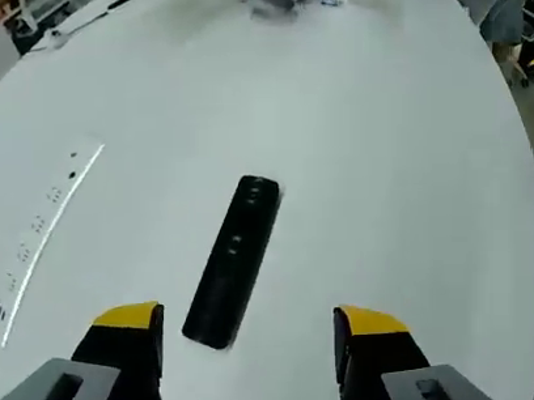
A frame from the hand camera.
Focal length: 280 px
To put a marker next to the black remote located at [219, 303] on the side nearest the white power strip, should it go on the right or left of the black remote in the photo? Left.
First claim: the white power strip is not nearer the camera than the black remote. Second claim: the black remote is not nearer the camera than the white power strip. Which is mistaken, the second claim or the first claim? The second claim.
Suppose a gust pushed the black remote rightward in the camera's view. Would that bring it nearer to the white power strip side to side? No.
